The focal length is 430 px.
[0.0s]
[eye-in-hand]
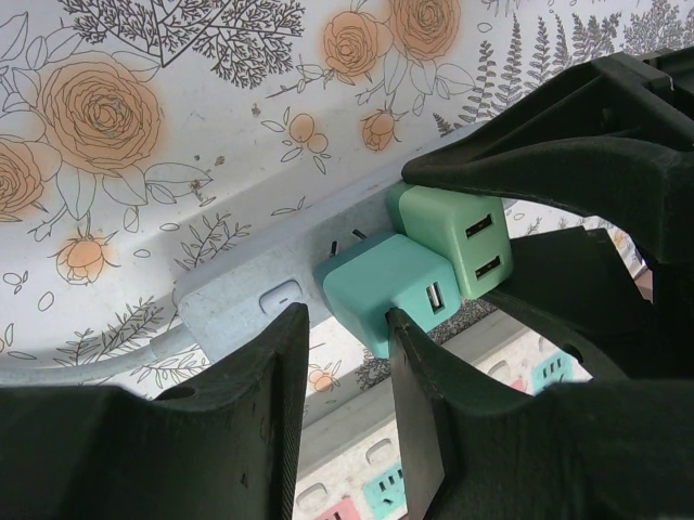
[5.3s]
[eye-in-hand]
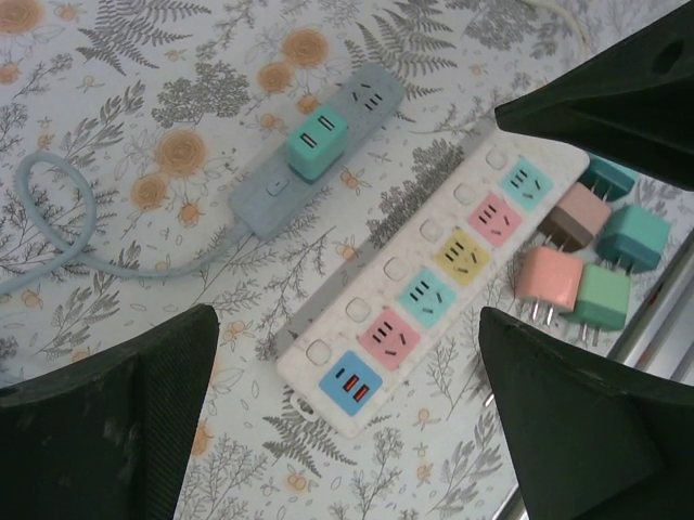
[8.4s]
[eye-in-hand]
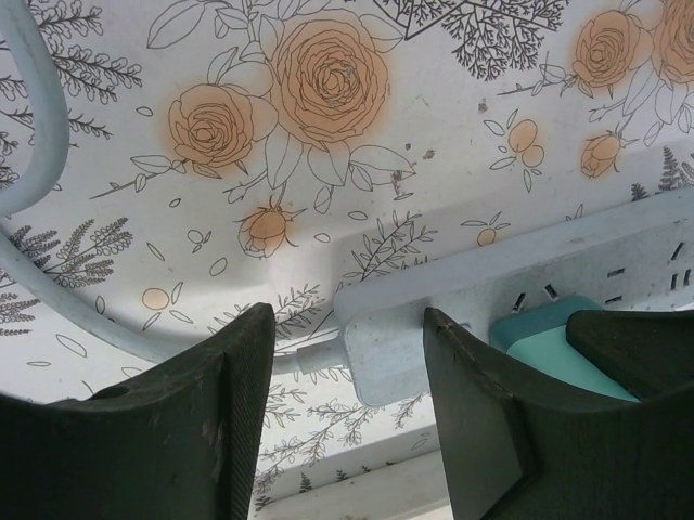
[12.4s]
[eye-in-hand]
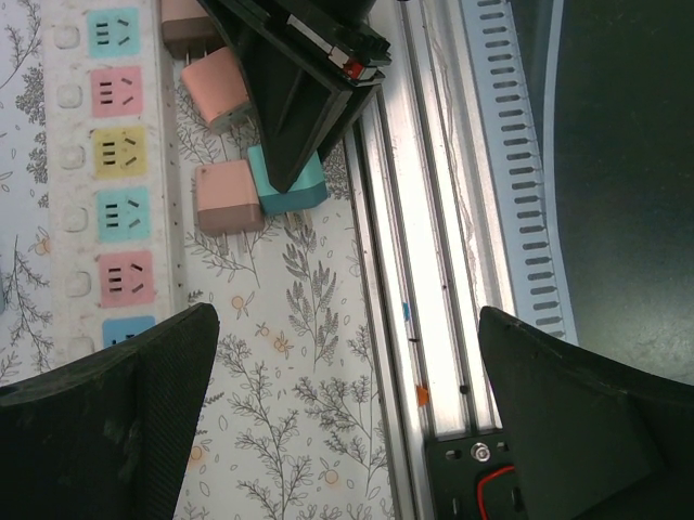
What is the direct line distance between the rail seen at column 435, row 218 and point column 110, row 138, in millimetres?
228 mm.
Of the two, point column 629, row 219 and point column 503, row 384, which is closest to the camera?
Point column 503, row 384.
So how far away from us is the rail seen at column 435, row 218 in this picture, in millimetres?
308 mm.
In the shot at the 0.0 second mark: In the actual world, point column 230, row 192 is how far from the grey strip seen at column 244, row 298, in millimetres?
48 mm.
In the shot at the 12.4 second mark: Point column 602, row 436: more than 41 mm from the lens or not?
Yes.
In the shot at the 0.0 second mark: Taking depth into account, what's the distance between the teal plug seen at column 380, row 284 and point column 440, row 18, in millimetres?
138 mm.
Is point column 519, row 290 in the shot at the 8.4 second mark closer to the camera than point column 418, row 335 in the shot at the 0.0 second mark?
No.
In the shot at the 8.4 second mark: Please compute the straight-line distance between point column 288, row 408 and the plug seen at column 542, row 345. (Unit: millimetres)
109 mm.
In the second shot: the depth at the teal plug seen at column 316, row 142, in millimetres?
289 mm.
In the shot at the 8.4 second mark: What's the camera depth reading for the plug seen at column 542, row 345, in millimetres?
141 mm.
